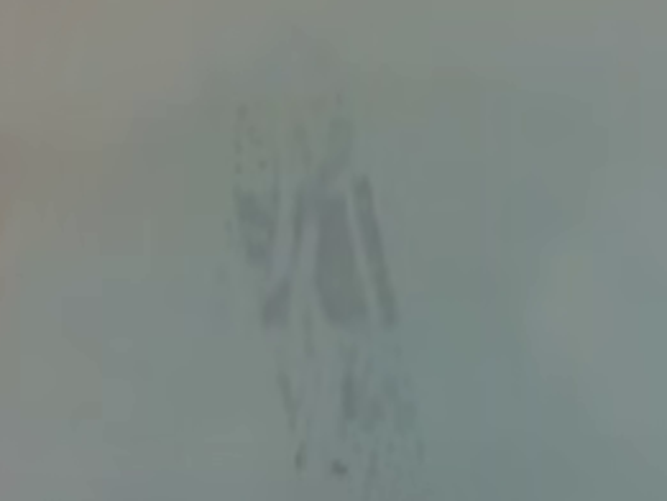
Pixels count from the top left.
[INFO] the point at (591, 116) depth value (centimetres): 54.3
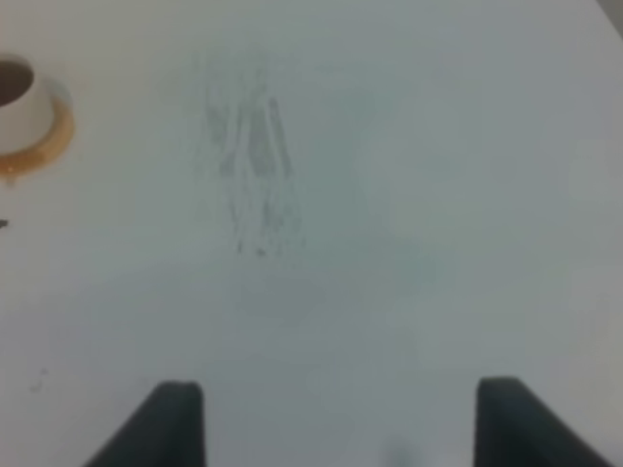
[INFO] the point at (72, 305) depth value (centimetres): 42.1
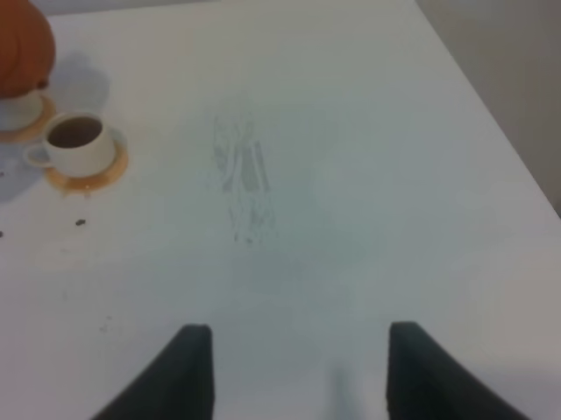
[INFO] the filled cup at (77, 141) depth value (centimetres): 48.3
